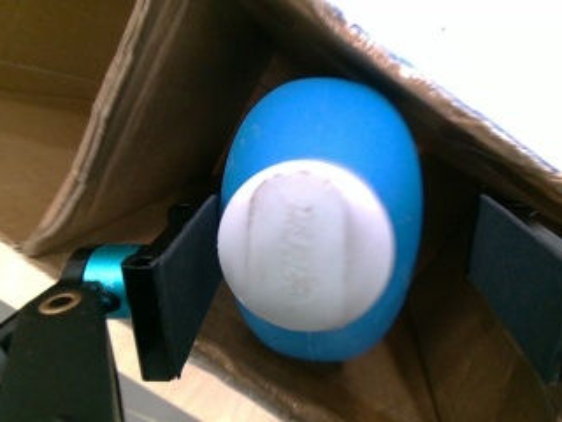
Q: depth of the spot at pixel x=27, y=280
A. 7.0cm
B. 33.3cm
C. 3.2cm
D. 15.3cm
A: B
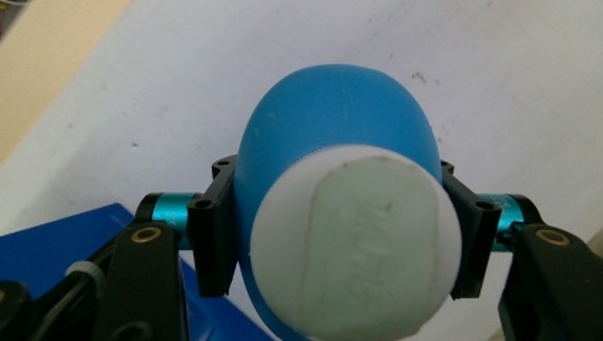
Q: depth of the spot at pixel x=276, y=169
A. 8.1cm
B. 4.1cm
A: A
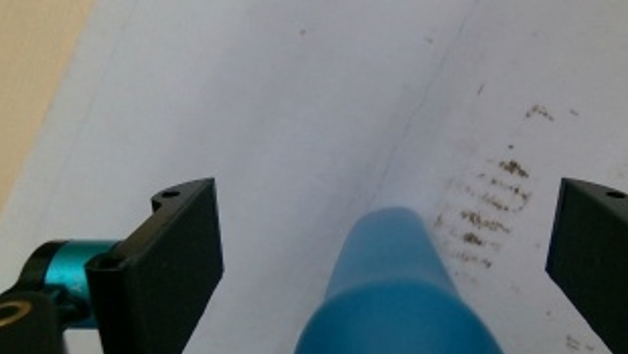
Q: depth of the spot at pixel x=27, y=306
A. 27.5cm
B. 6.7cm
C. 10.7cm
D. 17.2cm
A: B
